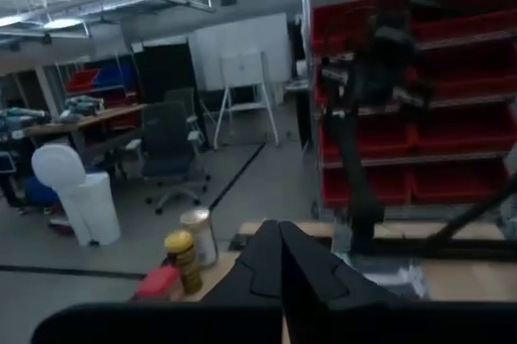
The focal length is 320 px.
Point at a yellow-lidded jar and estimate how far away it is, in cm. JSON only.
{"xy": [178, 242], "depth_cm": 54.0}
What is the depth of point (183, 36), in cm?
507.3
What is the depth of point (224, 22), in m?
5.001
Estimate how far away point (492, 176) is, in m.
2.003
